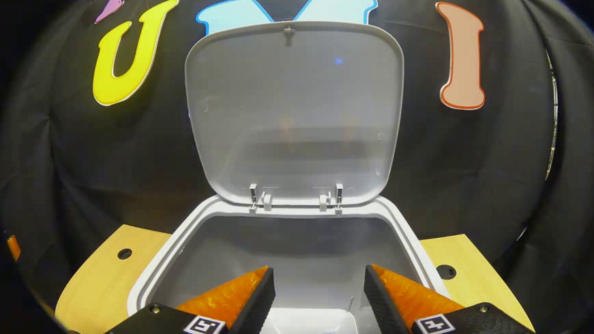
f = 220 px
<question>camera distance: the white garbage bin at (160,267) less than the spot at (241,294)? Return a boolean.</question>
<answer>false</answer>
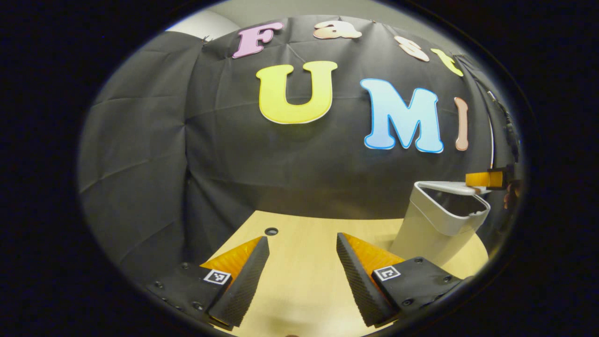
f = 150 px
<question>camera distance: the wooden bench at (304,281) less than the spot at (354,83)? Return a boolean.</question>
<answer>true</answer>
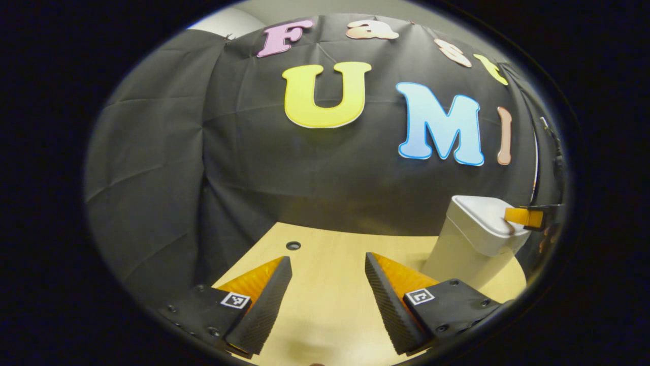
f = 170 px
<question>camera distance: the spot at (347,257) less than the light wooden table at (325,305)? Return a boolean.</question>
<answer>false</answer>
